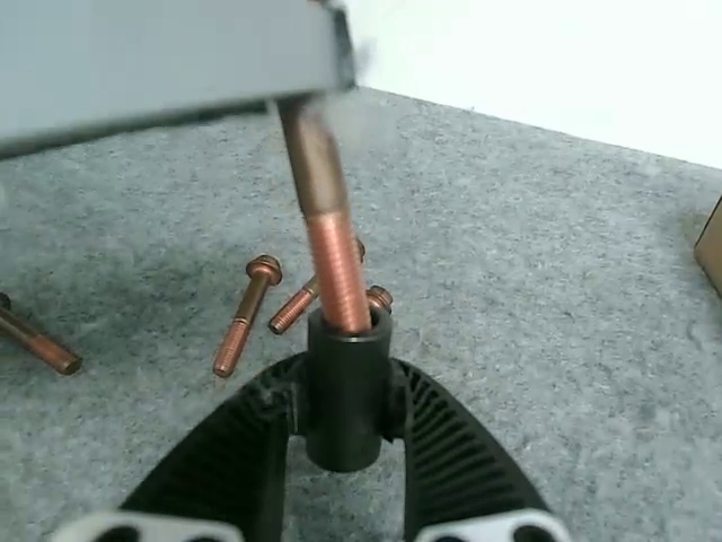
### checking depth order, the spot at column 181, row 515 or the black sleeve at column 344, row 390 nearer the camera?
Looks like the spot at column 181, row 515.

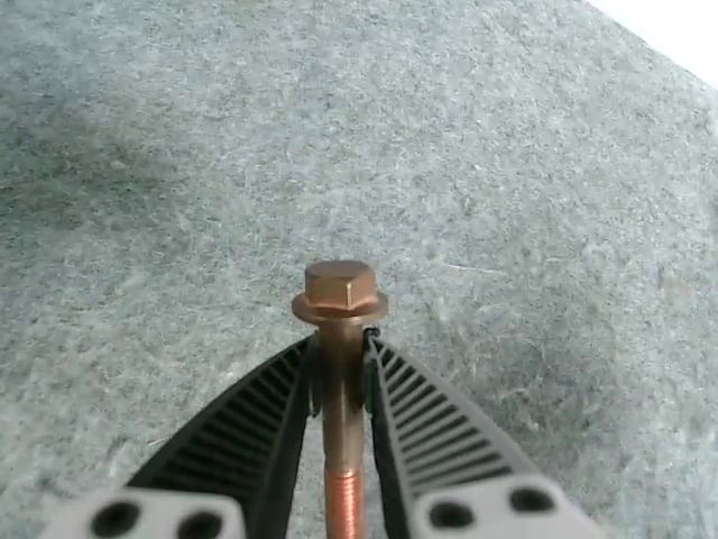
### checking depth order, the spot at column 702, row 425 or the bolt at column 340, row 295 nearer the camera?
Looks like the bolt at column 340, row 295.

